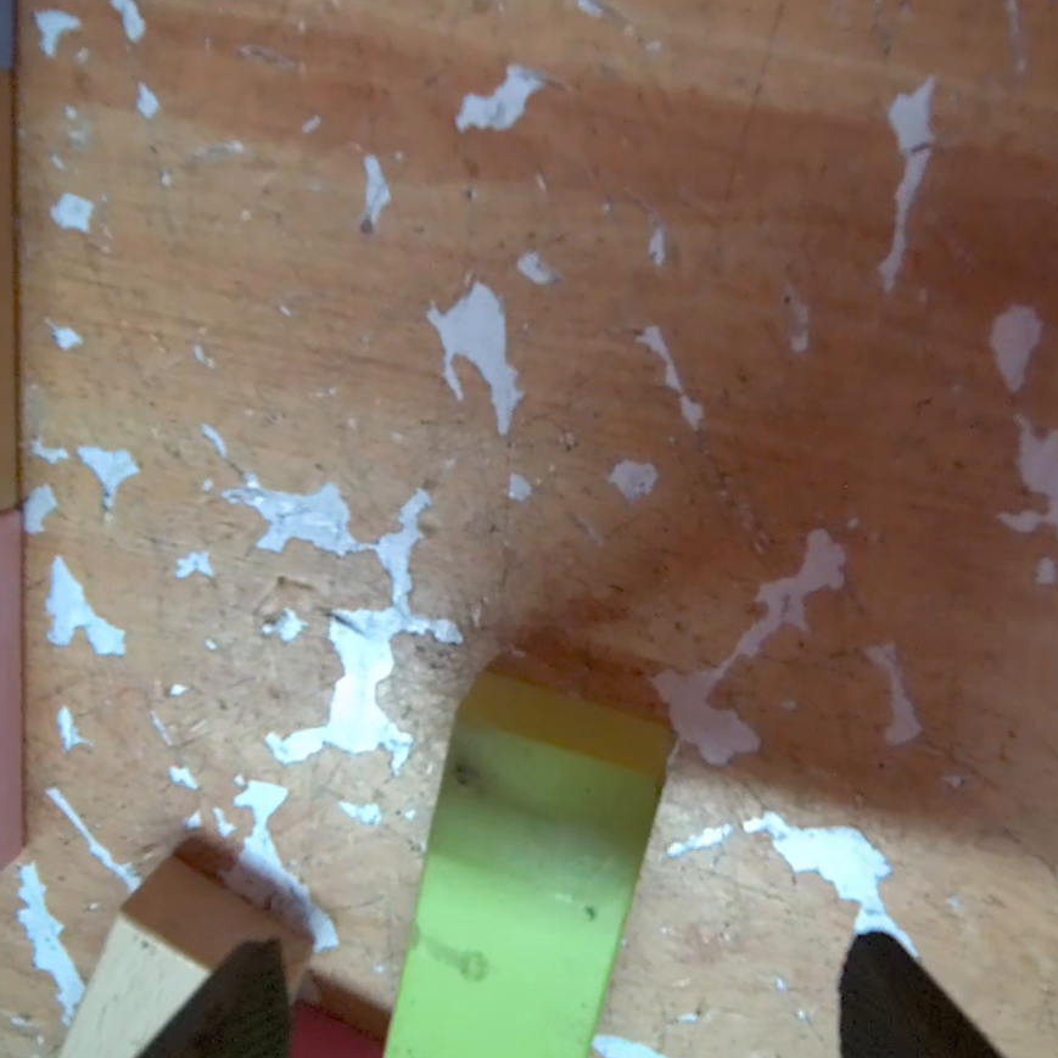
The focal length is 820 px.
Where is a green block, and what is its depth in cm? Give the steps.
Location: (558, 768)
Opposite edges: (421, 882), (620, 937)
Size in the image = sqrt((620 - 421)**2 + (937 - 882)**2) = 206 px
True size ~ 2.9 cm
Distance from the camera = focal length * true size / size in the image = 820 * 2.9 / 206 = 11.5 cm
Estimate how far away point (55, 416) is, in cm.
12.9
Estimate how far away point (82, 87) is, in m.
0.117
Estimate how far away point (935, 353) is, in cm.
10.7
